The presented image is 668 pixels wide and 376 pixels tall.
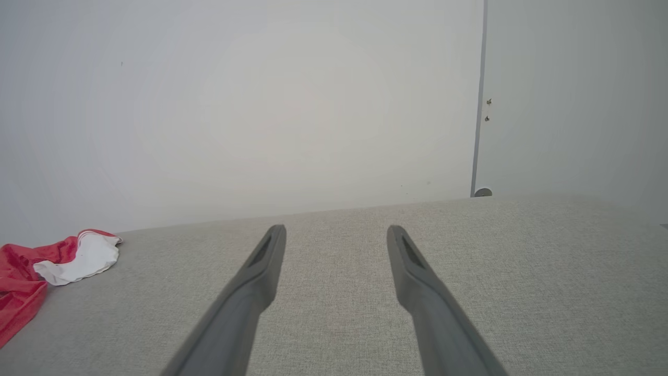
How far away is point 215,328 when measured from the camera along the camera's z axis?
0.210ft

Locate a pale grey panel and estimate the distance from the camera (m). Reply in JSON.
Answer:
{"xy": [569, 94], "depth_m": 0.543}

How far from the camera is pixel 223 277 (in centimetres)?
32.6

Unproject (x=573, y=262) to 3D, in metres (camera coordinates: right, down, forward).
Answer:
(0.259, 0.082, 0.271)

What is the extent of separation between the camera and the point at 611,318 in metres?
0.208

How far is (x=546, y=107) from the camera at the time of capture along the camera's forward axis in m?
0.560

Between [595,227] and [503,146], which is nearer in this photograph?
[595,227]

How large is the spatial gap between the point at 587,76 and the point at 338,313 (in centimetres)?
69.7

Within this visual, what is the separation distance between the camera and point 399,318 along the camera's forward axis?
0.786 ft

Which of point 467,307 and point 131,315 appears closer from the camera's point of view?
point 467,307

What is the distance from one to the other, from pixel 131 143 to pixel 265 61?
1.360 feet

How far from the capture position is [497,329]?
0.217 meters

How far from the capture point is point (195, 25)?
51.2 centimetres

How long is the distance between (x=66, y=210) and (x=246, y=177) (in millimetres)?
625

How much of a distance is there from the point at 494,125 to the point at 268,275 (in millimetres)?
658

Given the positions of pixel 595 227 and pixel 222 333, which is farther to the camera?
pixel 595 227

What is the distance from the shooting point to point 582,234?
1.018ft

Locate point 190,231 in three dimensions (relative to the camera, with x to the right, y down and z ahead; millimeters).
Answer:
(-269, 82, 484)
